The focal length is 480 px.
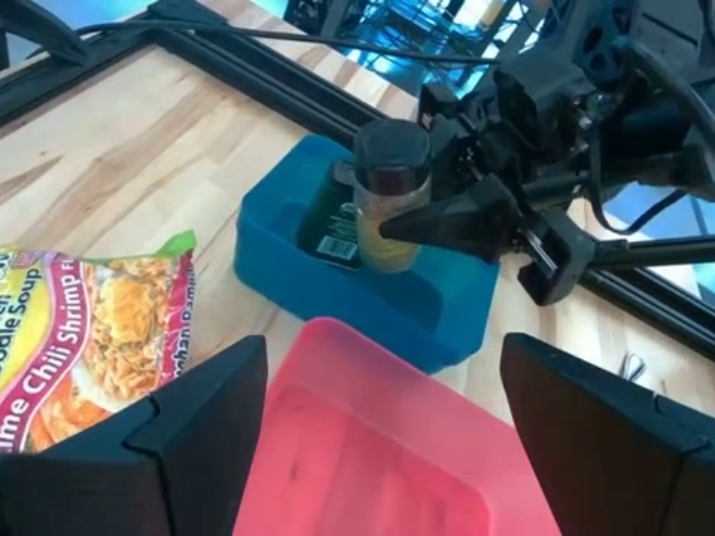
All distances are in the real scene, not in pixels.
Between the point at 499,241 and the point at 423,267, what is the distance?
0.453ft

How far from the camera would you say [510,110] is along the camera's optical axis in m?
0.306

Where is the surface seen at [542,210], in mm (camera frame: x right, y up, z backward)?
(108, 33, -282)

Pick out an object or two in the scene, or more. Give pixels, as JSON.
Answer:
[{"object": "blue rectangular plastic bin", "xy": [368, 283]}]

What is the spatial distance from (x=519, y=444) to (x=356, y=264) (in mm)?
172

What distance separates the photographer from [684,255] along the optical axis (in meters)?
0.480

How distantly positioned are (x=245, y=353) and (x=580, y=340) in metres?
0.464

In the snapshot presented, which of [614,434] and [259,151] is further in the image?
[259,151]

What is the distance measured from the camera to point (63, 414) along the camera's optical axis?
21.6 cm

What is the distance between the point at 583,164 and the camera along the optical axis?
0.303 meters

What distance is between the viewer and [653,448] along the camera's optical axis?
63 millimetres

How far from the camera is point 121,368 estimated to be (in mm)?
238

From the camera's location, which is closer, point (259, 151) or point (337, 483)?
point (337, 483)

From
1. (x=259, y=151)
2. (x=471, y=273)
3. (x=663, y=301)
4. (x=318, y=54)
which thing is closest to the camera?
(x=471, y=273)

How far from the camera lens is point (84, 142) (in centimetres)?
38.0

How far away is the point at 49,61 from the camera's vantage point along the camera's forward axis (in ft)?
1.290

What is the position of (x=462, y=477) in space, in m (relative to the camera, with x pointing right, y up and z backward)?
(0.072, -0.144, -0.331)

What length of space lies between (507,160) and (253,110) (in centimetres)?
29.3
